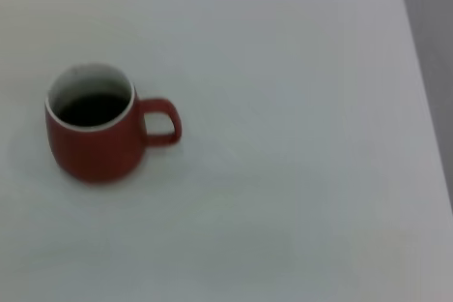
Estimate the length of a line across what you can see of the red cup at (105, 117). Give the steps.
Physical size: about 11.1 cm
Edges: (73, 67), (136, 166)
Apparent size = sqrt((136 - 73)^2 + (166 - 67)^2) = 117 px
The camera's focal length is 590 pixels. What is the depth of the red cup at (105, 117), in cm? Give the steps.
Depth = focal length * physical size / apparent size = 590 * 11.1 / 117 = 56.0 cm
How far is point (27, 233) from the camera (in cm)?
56.1
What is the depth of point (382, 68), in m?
0.659
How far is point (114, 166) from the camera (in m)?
0.564
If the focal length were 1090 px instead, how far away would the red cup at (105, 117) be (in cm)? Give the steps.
Depth = focal length * physical size / apparent size = 1090 * 11.1 / 117 = 103.4 cm
